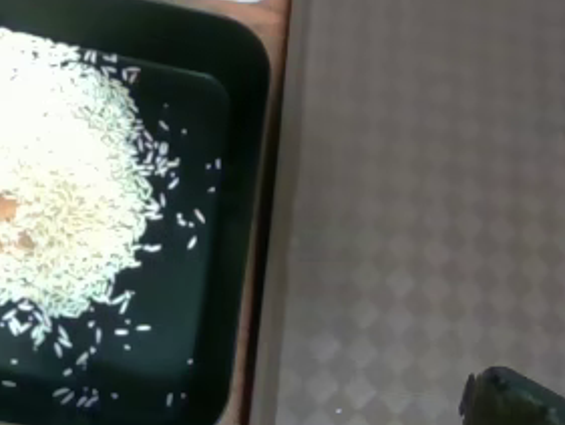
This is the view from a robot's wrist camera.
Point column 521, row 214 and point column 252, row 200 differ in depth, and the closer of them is point column 252, row 200.
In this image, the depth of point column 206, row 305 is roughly 30 centimetres.
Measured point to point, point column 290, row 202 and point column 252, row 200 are 4 centimetres apart.
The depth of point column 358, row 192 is 34 centimetres.
